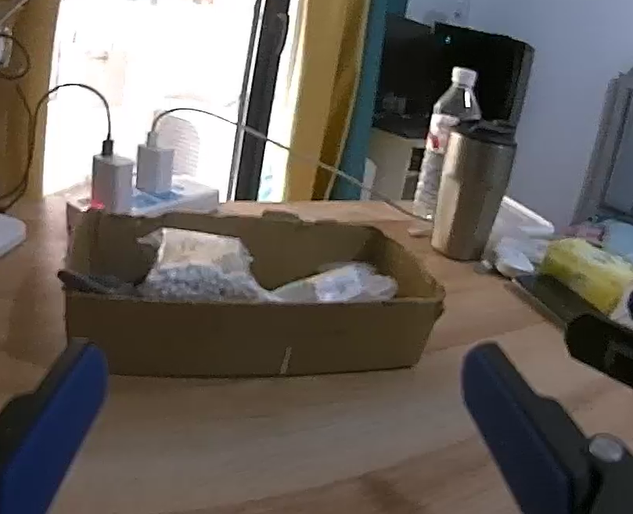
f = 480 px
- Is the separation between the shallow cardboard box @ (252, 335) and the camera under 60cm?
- yes
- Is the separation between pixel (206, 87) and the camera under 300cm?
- yes
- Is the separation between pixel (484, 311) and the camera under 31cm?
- no
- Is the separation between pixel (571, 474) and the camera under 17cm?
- yes
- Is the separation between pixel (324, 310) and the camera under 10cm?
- no
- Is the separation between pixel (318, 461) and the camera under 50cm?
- yes
